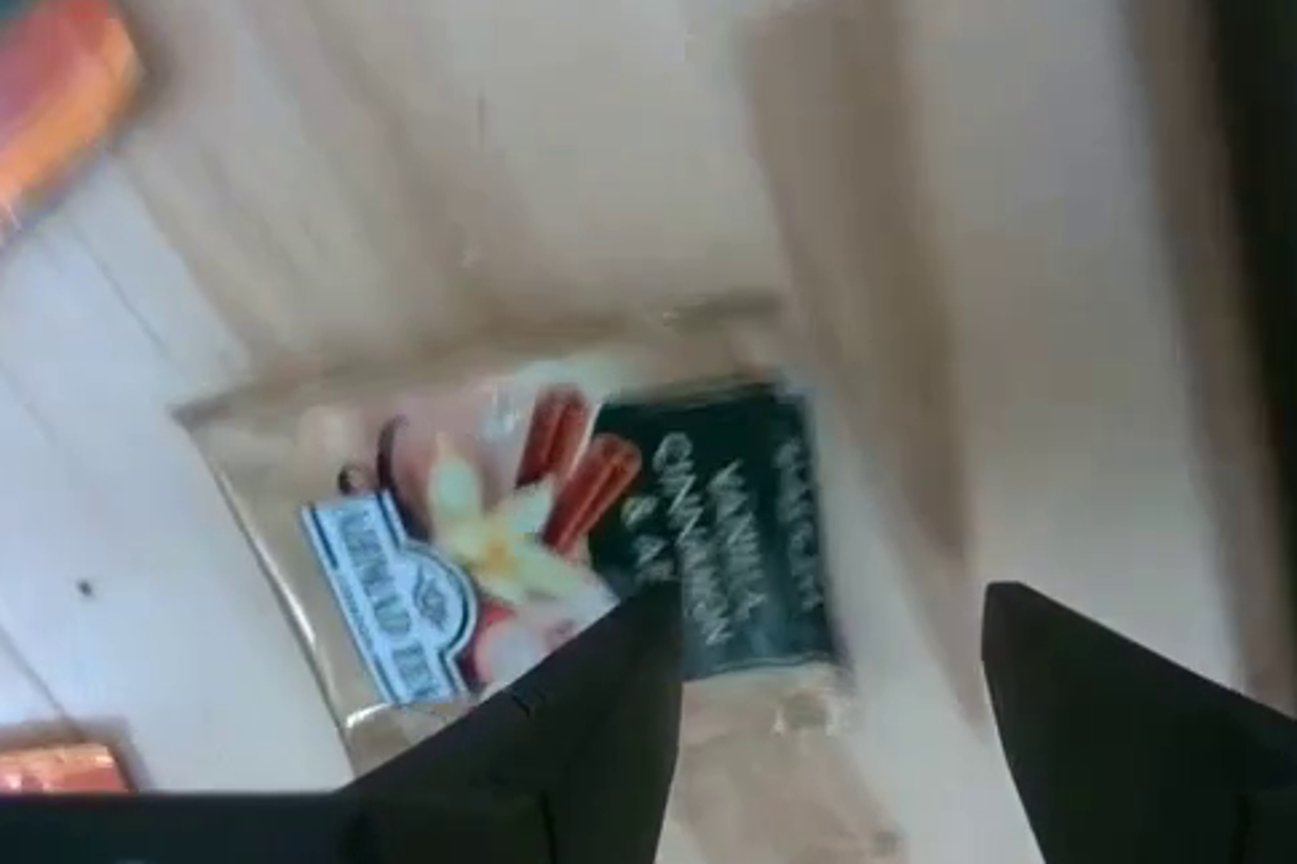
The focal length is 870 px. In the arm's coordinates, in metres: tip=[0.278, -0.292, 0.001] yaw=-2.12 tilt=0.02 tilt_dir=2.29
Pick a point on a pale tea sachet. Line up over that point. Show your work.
Pale tea sachet: at (573, 536)
Spot straight below the gripper: (831, 564)
Gap right in the picture ≈ -0.036 m
Gap up in the picture ≈ 0.005 m
Picture right, in the arm's axes = (cos(yaw), sin(yaw)) = (cos(-2.12), sin(-2.12)) = (-0.522, -0.853)
Picture up, in the arm's axes = (-sin(yaw), cos(yaw)) = (0.853, -0.522)
Move = gap right × picture right + gap up × picture up = -0.036 × (-0.522, -0.853) + 0.005 × (0.853, -0.522) = (0.023, 0.028) m
Target = tip + move = (0.278, -0.292) + (0.023, 0.028) = (0.301, -0.264) m
Length of the move = √(0.023² + 0.028²) = 0.036 m
Lined up before moving (within 0.02 m)? 0.036 ≥ 0.02, so no
